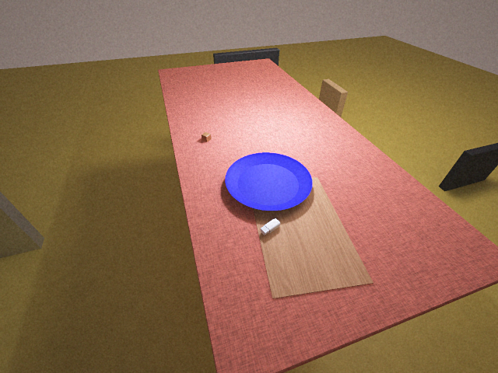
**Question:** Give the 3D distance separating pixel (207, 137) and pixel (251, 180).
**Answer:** ~29.3 cm

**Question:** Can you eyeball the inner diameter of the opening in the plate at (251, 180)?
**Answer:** ~27.6 cm

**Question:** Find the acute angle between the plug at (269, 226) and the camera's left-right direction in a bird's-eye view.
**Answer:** ~39 deg

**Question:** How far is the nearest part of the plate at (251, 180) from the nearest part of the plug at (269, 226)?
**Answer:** ~2.3 cm

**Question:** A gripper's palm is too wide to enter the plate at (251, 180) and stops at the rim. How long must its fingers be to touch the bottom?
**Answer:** ~2.2 cm

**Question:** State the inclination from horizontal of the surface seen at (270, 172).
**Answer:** ~0 deg

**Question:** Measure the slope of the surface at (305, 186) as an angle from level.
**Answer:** ~29 deg

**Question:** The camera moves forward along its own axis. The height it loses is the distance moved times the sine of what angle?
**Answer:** ~44 deg

